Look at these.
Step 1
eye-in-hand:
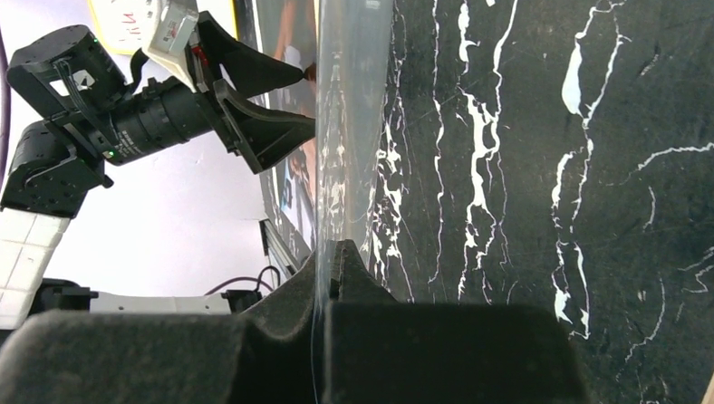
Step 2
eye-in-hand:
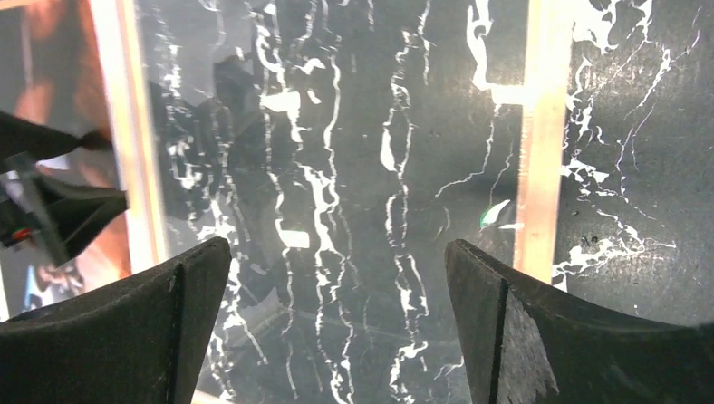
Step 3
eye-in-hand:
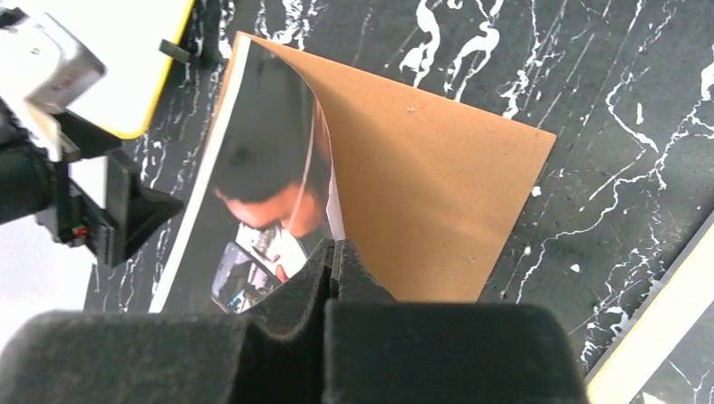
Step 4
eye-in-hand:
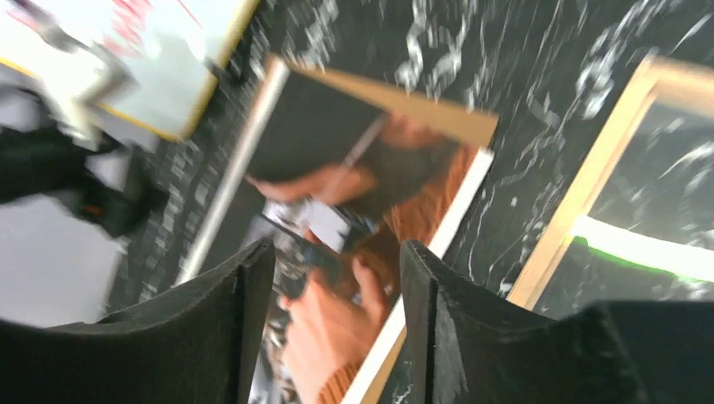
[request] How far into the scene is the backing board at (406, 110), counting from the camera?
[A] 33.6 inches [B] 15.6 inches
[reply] B
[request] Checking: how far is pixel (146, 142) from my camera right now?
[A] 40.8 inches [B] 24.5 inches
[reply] B
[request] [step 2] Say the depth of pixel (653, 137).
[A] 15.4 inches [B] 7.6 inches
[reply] B
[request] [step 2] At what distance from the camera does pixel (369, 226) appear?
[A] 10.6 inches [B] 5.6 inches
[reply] A
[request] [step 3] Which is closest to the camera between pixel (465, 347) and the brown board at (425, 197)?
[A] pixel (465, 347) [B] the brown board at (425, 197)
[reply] A
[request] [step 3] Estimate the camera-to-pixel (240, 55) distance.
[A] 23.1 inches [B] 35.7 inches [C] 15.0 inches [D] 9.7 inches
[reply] C
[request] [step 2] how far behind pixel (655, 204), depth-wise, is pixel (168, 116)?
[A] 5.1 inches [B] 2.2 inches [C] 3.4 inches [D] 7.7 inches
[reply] A
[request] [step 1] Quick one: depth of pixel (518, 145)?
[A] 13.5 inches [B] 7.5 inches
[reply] B
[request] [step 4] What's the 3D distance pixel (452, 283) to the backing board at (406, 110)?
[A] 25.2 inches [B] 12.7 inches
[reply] B
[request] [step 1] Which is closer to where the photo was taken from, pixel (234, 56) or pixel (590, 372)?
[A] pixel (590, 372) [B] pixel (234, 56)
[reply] A
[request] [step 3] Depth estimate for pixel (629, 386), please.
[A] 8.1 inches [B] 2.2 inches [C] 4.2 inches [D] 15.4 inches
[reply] A
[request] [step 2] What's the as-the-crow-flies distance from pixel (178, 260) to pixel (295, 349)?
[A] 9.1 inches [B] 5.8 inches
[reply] A
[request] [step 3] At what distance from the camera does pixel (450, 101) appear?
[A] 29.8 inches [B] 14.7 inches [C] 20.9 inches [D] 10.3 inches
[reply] D
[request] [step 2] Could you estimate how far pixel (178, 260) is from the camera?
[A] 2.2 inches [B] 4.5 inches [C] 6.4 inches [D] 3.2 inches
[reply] B
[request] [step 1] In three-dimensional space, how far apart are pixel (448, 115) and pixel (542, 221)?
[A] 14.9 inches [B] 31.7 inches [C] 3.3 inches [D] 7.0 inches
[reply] C
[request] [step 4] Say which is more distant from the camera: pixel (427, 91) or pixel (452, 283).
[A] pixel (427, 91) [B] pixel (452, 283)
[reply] A
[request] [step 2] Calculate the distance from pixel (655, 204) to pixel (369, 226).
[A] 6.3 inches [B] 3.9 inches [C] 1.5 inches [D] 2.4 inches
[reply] A
